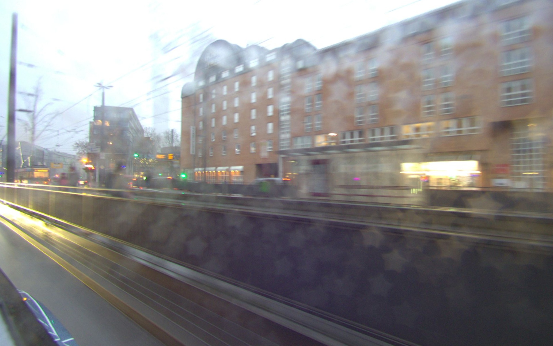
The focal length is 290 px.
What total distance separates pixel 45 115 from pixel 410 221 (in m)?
16.6

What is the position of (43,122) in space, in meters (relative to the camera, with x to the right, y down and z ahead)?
(-10.90, -2.31, 13.67)

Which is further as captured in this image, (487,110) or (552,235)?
(487,110)

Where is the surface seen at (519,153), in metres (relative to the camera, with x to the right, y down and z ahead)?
(24.96, -1.80, 28.97)

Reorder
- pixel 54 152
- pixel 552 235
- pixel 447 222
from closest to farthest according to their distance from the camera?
1. pixel 552 235
2. pixel 447 222
3. pixel 54 152

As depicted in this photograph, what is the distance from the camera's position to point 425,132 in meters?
30.8

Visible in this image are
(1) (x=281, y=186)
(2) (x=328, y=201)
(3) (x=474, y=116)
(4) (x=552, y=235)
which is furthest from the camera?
(3) (x=474, y=116)

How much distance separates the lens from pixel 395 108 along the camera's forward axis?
3286 centimetres

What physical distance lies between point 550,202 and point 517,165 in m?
21.0

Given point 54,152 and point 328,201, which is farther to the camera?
point 54,152

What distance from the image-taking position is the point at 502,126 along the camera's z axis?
27.4 m

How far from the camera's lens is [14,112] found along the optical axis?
14.9 meters

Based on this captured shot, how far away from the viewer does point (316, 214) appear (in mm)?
12436

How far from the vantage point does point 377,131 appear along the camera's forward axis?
3436 centimetres

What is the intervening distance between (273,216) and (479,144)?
2544 cm

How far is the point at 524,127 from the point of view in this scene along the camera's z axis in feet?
90.9

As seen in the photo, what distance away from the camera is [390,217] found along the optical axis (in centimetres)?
1050

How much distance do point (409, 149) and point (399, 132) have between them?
21.0m

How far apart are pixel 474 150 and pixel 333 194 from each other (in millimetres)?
20847

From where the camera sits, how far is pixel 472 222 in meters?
8.88

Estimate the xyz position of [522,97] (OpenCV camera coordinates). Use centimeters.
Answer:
(2238, -644, 2569)

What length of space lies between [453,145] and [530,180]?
269 inches

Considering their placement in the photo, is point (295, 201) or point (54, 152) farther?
point (54, 152)
